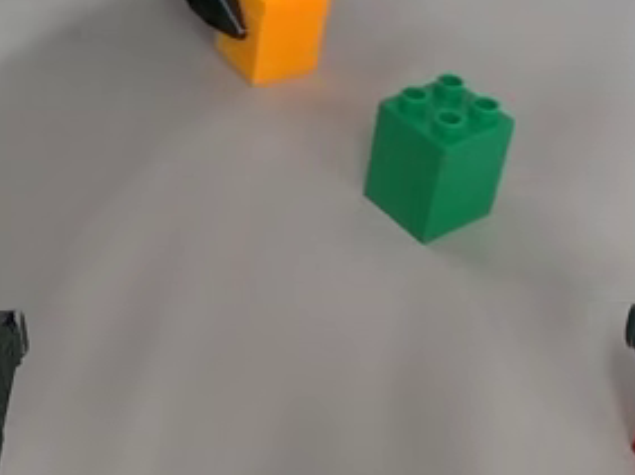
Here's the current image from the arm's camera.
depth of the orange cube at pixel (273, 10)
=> 336 mm
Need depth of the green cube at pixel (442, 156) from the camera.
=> 271 mm
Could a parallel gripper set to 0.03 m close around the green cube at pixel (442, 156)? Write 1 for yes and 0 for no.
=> 0
